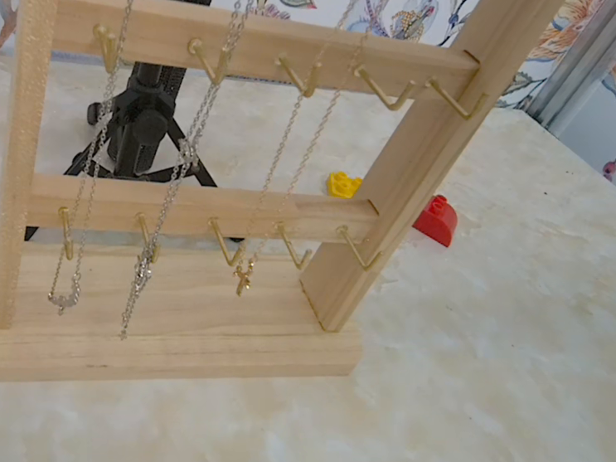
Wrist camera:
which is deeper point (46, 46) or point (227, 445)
Point (227, 445)
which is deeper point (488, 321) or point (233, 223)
Point (488, 321)
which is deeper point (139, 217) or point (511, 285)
Point (511, 285)
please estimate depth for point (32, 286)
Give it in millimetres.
About 287 mm
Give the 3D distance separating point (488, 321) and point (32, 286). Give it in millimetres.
About 342 mm
